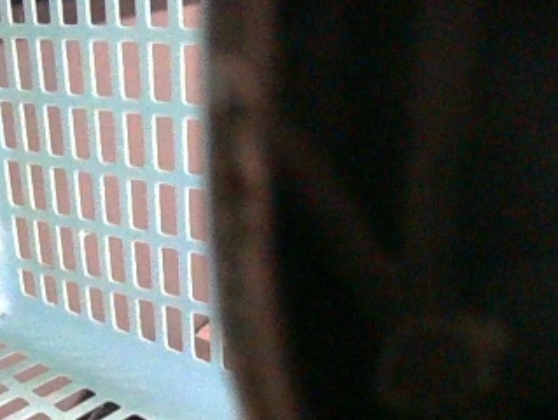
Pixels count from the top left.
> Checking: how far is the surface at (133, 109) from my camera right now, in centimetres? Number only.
28.2
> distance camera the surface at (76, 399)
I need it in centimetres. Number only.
29.4
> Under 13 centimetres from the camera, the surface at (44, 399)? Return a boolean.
false
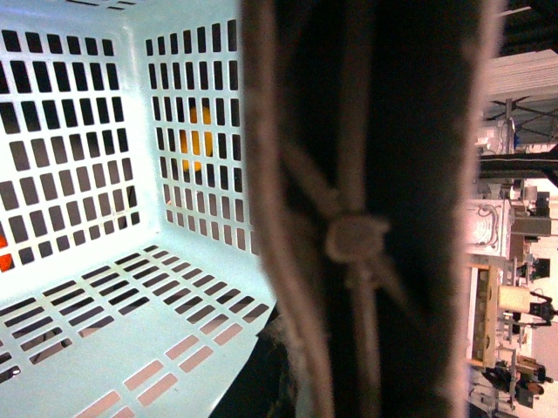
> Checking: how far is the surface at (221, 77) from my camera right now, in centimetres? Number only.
24.9
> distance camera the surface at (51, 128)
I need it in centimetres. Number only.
26.2
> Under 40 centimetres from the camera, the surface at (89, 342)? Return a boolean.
true
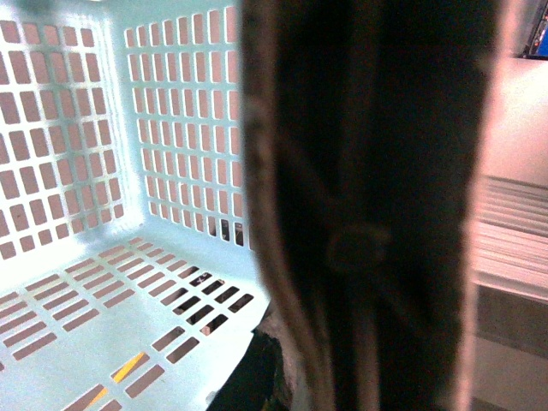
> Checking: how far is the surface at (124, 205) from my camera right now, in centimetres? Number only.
32.8
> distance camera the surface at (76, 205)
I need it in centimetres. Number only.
29.3
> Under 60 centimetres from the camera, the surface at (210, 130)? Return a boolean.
true
